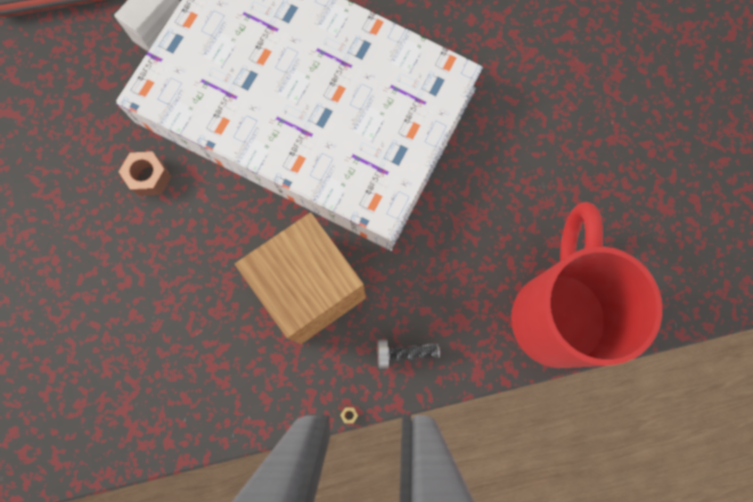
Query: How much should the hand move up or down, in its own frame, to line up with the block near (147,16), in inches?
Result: I'd say 4.6 inches up.
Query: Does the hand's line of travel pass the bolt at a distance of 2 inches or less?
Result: no
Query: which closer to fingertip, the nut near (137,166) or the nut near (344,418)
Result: The nut near (344,418).
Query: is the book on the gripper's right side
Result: no
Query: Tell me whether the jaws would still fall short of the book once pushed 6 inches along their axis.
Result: yes
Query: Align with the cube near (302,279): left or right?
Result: Going by the photo, left.
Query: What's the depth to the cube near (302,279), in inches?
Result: It's roughly 12.1 inches from the lens.
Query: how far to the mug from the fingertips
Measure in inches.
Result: Estimated at 11.5 inches.
